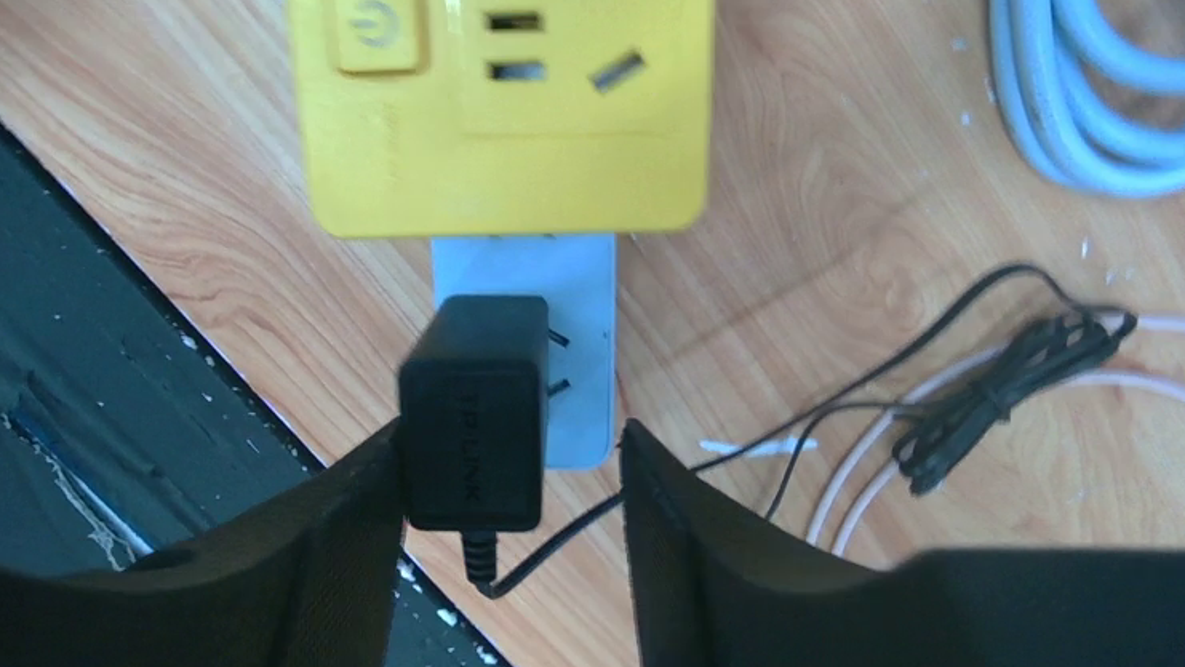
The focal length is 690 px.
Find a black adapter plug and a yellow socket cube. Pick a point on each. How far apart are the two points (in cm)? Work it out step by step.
Black adapter plug: pixel (472, 415), depth ~ 12.2 cm
Yellow socket cube: pixel (504, 95), depth ~ 9.6 cm
Difference in the image plane ~ 4.8 cm
Depth difference = 12.2 - 9.6 = 2.6 cm
Total distance = sqrt(difference in the image plane**2 + depth difference**2) = sqrt(4.8**2 + 2.6**2) = 5.5 cm
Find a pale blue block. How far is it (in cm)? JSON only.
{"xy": [578, 367], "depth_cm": 17.0}
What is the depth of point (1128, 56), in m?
0.148
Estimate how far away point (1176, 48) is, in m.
0.165
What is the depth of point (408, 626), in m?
0.230
